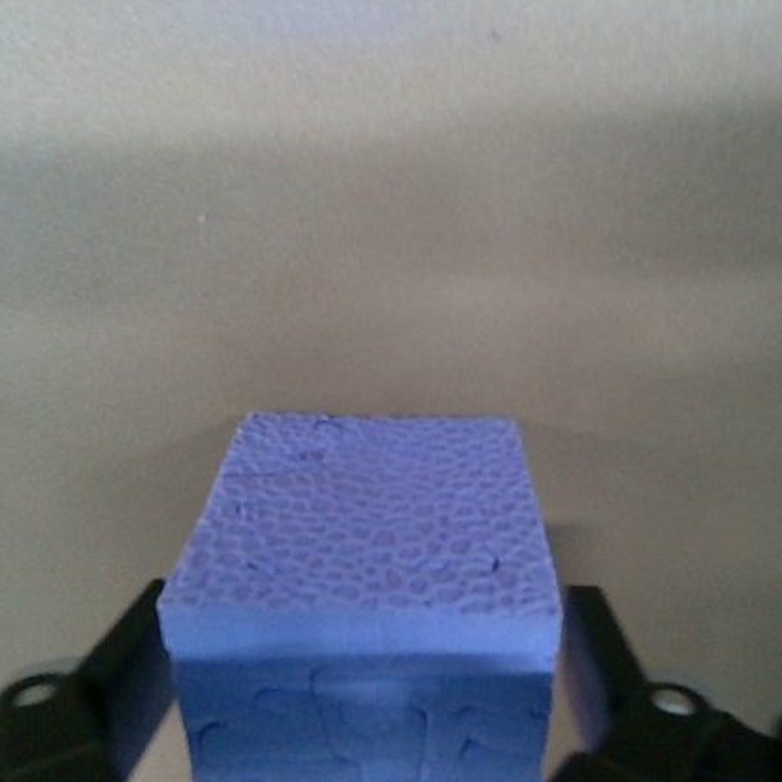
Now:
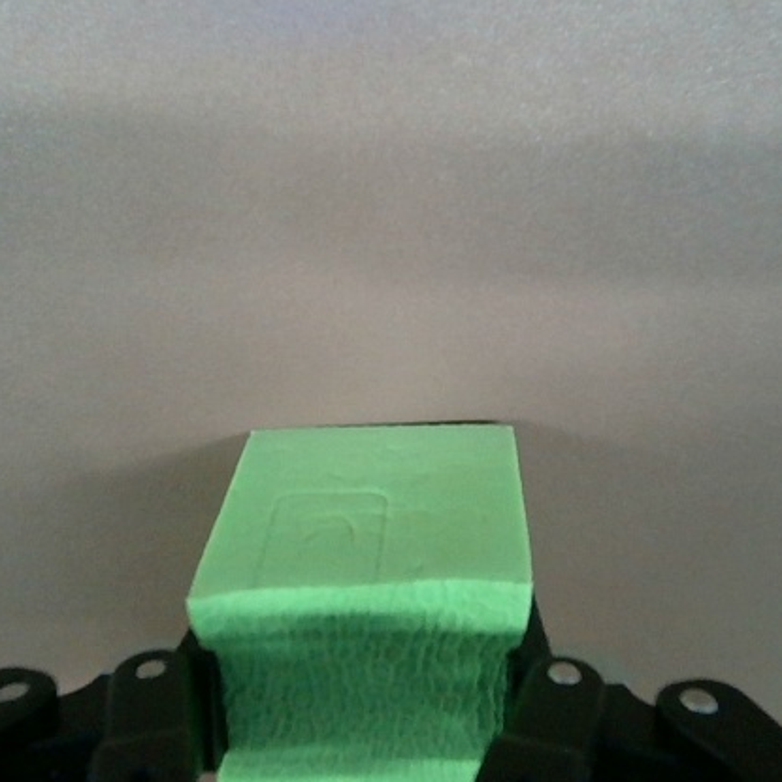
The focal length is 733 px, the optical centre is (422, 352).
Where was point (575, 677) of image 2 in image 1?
on the gripper
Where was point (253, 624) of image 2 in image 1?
moved
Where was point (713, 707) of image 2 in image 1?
on the gripper
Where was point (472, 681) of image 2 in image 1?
moved
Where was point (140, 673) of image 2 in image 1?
on the gripper
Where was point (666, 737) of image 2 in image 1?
on the gripper
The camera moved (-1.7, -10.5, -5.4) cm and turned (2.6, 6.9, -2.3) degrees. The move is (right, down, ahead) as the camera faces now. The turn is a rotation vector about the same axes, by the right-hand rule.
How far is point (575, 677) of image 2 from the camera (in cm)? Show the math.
Same point in image 1: it moves with the camera, so can't triangulate
Estimated depth ≈ 11.4 cm
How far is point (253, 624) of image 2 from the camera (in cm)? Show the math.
Same point in image 1: it moved, so can't triangulate
Estimated depth ≈ 11.4 cm
